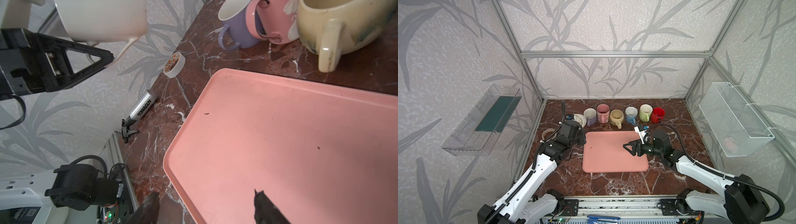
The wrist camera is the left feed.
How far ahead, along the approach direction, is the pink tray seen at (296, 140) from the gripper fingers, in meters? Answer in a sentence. Ignoring sideways offset, the pink tray seen at (296, 140) is ahead of the fingertips along the gripper's axis by 0.110 meters.
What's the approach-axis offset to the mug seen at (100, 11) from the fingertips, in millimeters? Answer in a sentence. The forward offset of the mug seen at (100, 11) from the gripper's fingertips along the gripper's axis is 170 millimeters.
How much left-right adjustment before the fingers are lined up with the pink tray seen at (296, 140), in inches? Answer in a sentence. The left/right gap between the gripper fingers and the pink tray seen at (296, 140) measures 5.2 inches to the right.
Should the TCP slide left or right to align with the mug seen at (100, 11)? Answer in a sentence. Relative to the gripper, the mug seen at (100, 11) is on the left.
